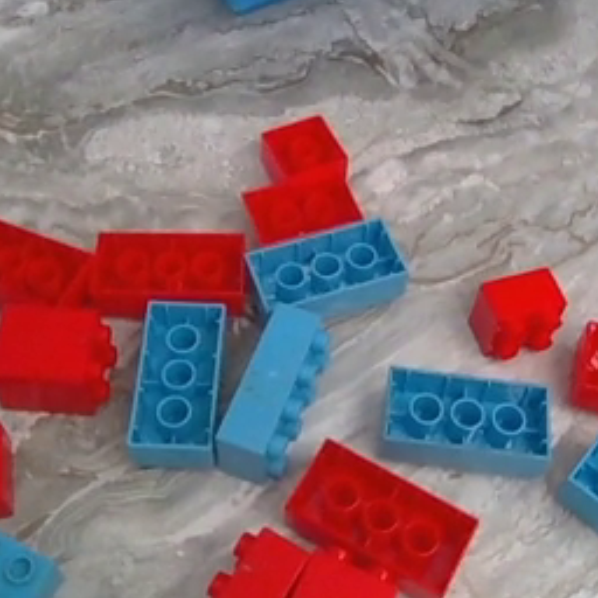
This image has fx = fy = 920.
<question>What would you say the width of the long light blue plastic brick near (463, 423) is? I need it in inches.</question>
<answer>1.4 inches</answer>
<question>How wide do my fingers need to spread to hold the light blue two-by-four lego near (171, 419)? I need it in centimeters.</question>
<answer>3.2 centimeters</answer>
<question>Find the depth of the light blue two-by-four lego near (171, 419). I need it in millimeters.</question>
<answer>357 millimeters</answer>
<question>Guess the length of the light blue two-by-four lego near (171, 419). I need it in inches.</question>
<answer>2.6 inches</answer>
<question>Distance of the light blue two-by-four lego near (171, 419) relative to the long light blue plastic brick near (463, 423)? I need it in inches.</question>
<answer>4.5 inches</answer>
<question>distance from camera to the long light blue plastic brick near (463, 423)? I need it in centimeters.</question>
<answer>36.5 centimeters</answer>
